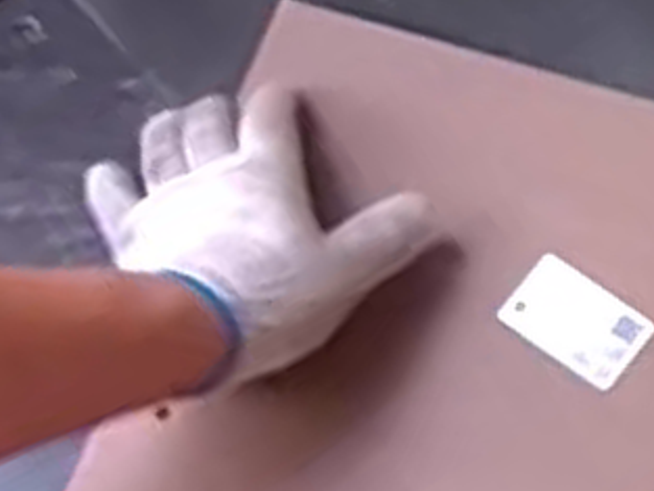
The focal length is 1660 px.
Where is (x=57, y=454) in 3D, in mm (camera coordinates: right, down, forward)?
(-119, 93, 746)

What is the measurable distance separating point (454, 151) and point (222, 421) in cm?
16.5

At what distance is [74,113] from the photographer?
83.1 centimetres

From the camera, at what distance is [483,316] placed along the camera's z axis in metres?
0.743

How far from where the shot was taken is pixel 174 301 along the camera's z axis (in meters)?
0.636

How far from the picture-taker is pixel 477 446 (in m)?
0.728

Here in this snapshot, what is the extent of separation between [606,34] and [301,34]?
0.169 meters

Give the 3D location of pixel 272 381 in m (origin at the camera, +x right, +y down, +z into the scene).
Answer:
(-0.024, 0.060, 0.734)

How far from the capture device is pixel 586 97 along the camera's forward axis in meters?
0.791

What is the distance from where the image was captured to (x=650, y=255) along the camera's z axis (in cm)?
75.3

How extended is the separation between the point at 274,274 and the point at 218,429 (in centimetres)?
8.5

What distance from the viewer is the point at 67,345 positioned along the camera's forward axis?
0.596m

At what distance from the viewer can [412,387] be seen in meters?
0.735

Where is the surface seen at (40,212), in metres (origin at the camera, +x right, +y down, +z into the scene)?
(-0.134, -0.015, 0.801)

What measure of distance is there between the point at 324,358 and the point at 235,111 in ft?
0.410

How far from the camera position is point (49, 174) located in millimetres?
801
